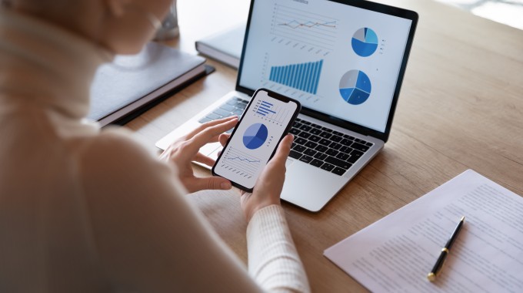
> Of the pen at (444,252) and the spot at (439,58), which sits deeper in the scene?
the spot at (439,58)
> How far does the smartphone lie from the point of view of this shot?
~1.14 metres
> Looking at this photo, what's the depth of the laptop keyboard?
~1.22 metres
